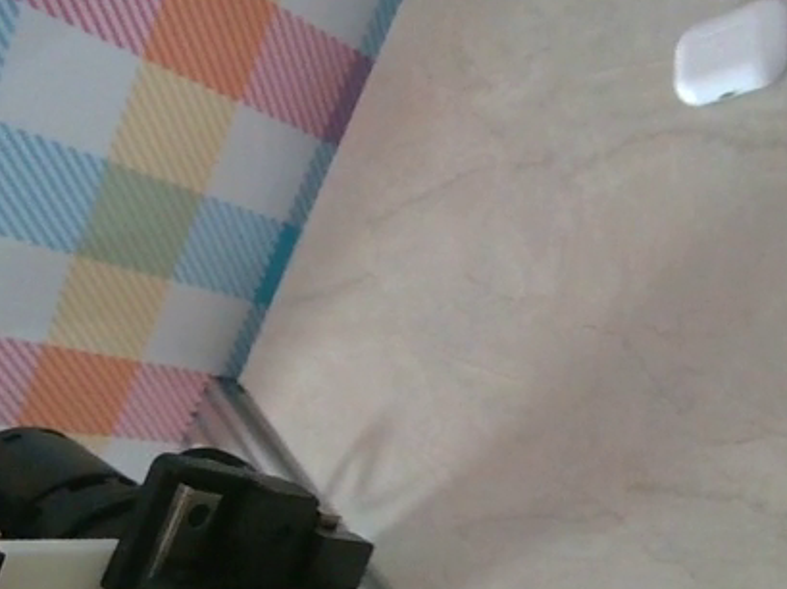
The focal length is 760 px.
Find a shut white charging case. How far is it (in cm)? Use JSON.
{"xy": [732, 54], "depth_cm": 38.2}
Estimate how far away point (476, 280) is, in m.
0.520
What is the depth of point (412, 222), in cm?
58.0
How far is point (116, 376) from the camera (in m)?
0.718
